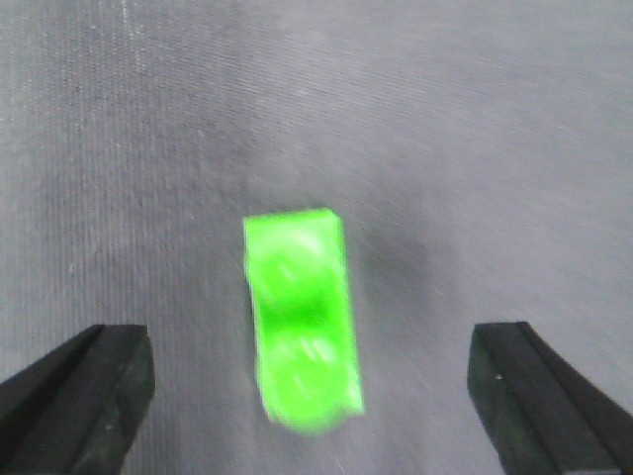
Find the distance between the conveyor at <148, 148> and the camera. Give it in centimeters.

The depth of the conveyor at <148, 148> is 20.3cm.

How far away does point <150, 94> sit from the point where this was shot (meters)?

The depth of point <150, 94> is 0.204m.

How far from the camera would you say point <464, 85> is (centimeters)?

Point <464, 85> sits 19.3cm from the camera.

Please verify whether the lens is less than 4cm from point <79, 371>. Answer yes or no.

No

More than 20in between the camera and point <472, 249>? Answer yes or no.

No

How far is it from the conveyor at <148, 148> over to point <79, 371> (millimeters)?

The 3D distance between the conveyor at <148, 148> and point <79, 371> comes to 125mm.

